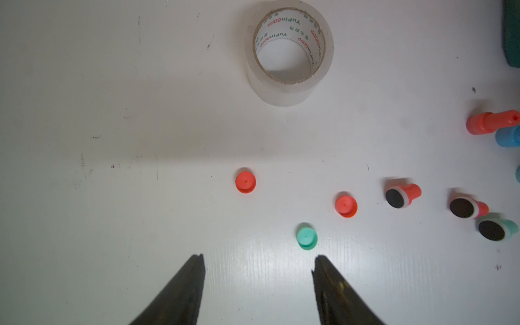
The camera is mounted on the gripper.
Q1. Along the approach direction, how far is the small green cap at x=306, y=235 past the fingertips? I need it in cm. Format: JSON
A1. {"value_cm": 10.7}

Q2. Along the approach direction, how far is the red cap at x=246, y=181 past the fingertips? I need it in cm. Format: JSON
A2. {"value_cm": 13.6}

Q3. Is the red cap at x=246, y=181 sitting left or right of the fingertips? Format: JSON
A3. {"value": "left"}

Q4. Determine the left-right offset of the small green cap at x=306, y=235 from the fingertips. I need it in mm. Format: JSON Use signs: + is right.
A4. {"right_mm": 60}

